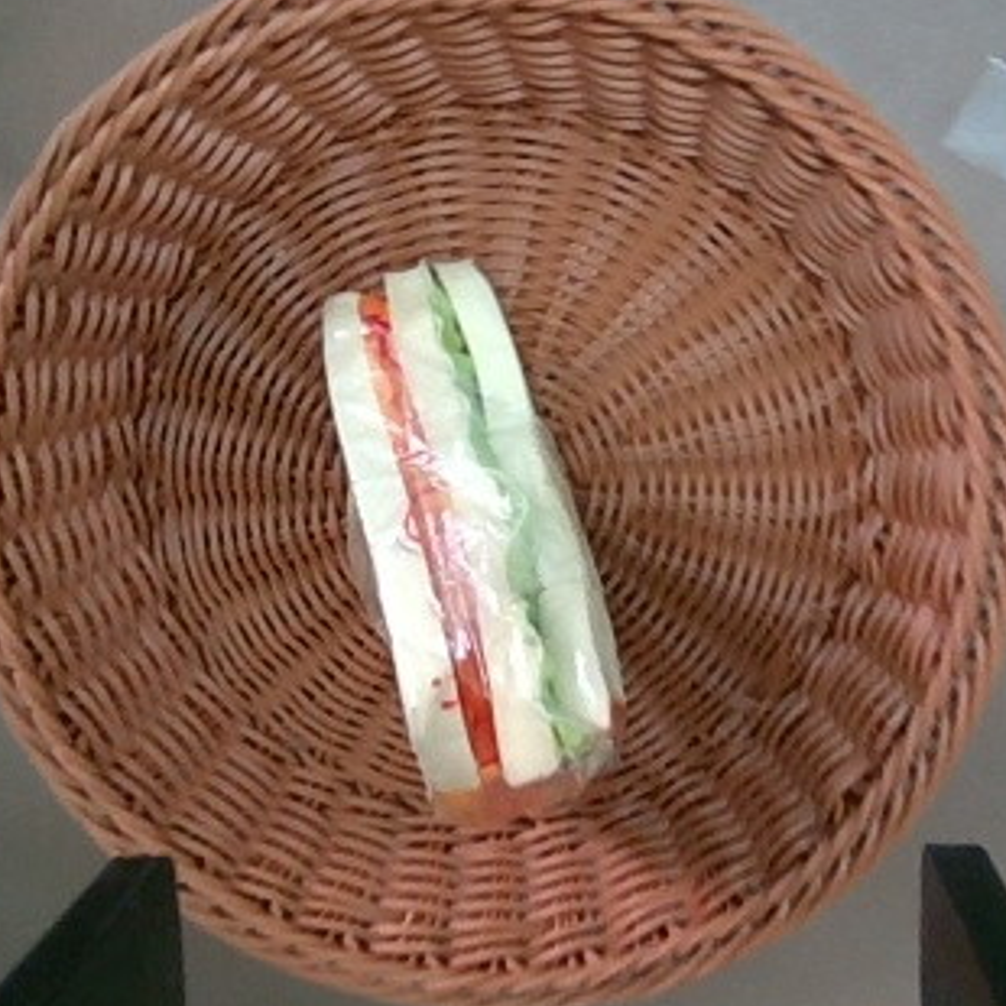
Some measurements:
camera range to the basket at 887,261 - 0.336 m
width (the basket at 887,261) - 0.292 m
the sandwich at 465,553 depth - 0.299 m
